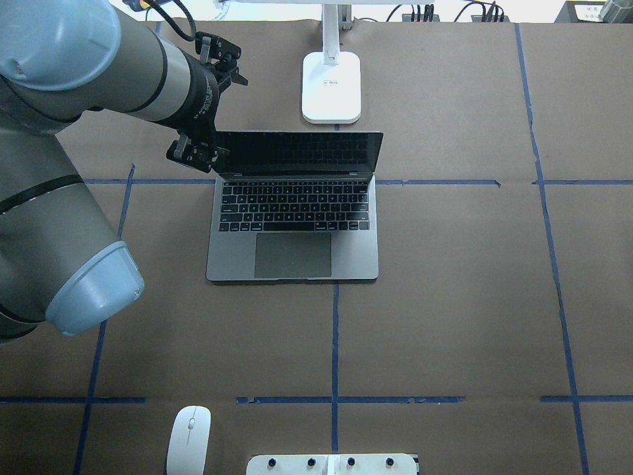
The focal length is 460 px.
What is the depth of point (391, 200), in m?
0.886
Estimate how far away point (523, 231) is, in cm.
86.3
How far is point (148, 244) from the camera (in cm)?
85.0
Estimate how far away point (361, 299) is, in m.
0.818
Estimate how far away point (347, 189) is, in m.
0.887
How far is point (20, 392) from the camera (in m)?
0.754
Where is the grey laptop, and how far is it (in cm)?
(287, 204), 86.7 cm
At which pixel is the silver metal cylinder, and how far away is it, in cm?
(613, 11), 107.7 cm
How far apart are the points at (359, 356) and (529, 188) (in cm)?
46.1
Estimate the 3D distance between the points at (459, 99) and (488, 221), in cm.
28.0
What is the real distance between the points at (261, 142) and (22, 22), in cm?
62.2
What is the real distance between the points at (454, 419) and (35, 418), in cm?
67.2
